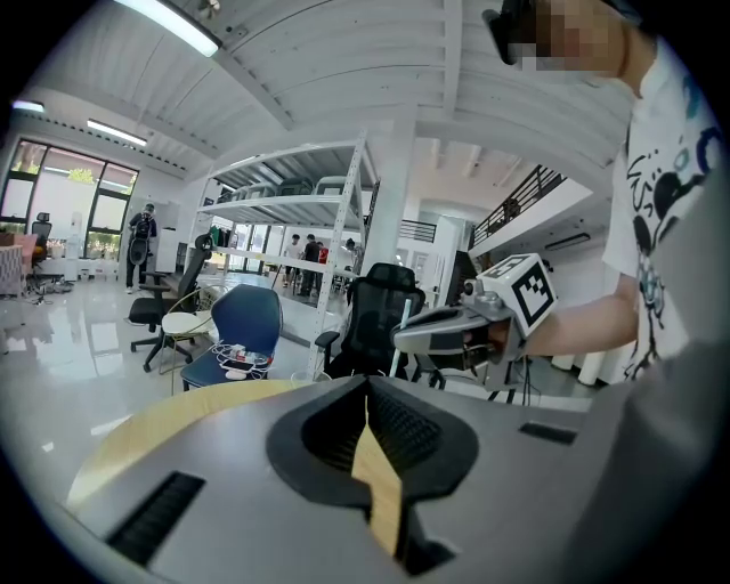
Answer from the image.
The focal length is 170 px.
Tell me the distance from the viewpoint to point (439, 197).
Somewhere near 257.6 in.
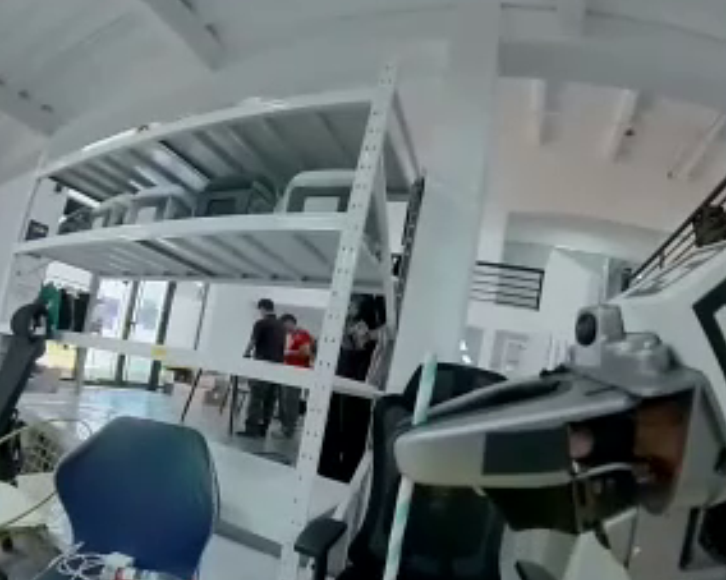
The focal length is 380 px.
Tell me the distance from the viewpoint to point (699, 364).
Somewhere near 4.8 in.
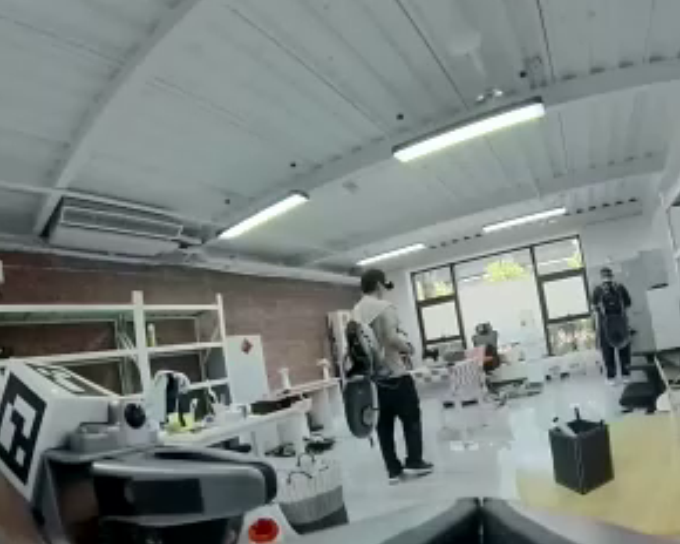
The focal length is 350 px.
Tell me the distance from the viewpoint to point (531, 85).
Somewhere near 96.8 in.
